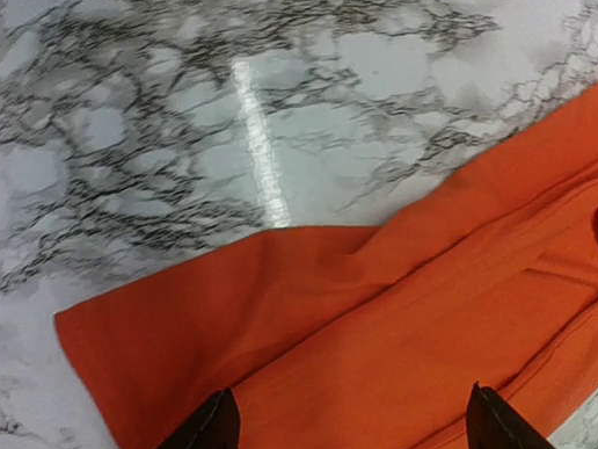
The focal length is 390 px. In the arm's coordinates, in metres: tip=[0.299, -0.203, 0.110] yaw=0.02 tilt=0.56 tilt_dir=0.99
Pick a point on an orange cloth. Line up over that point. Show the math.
Orange cloth: pixel (518, 281)
Spot straight below the gripper: (287, 323)
Offset right in the image ≈ 0.149 m
Offset up in the image ≈ 0.008 m
Image right, in the arm's axes = (cos(yaw), sin(yaw)) = (cos(0.02), sin(0.02)) = (1.000, 0.020)
Image up, in the arm's axes = (-sin(yaw), cos(yaw)) = (-0.020, 1.000)
Move = offset right × image right + offset up × image up = 0.149 × (1.000, 0.020) + 0.008 × (-0.020, 1.000) = (0.149, 0.011) m
Target = tip + move = (0.299, -0.203) + (0.149, 0.011) = (0.448, -0.192) m
Length of the move = √(0.149² + 0.011²) = 0.149 m
Lined up already (within 0.02 m)? 0.149 ≥ 0.02, so no
